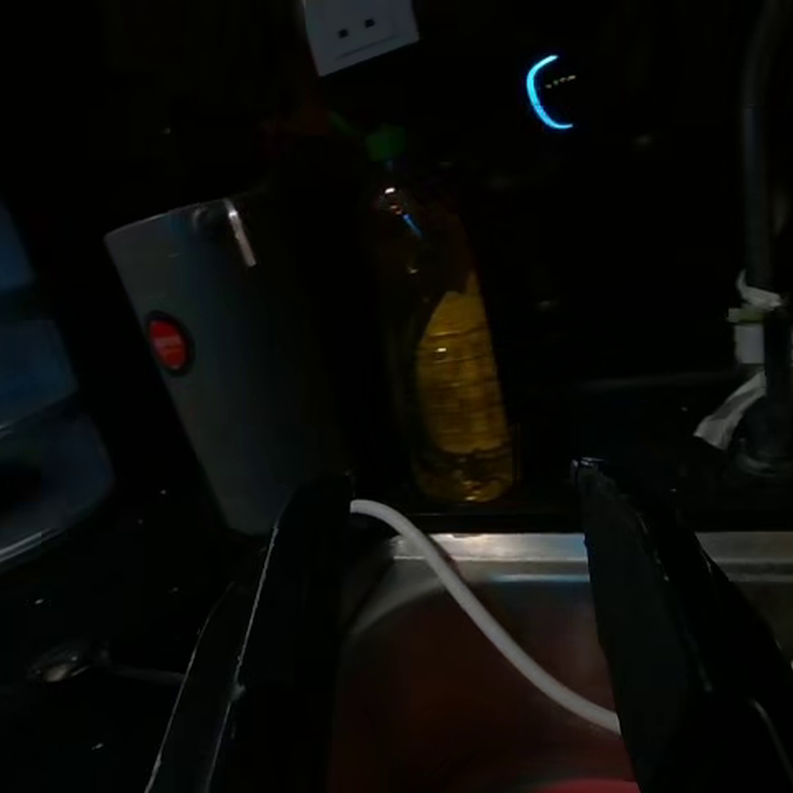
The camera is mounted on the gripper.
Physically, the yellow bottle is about 25.2 cm in length.
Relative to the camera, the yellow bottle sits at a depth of 45.3 cm.
